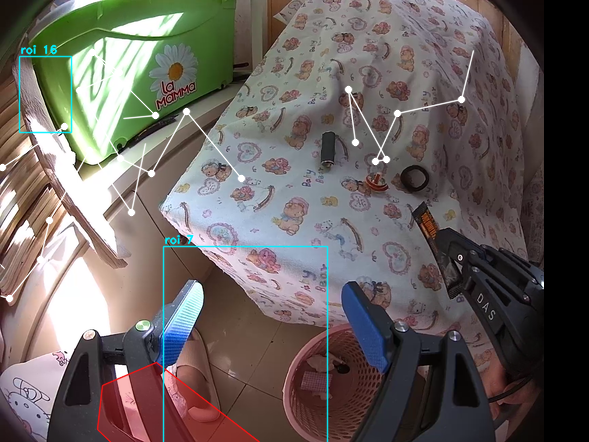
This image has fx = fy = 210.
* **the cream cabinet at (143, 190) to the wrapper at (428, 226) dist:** 37 cm.
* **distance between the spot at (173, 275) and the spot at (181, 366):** 23 cm.
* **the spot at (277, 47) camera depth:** 28 cm.
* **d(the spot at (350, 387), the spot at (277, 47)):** 79 cm.
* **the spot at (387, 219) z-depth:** 20 cm.
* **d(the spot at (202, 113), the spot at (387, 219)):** 34 cm.
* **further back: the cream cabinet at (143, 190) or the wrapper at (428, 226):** The cream cabinet.
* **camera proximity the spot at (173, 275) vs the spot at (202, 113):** The spot at (202, 113).
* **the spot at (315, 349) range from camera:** 38 cm.
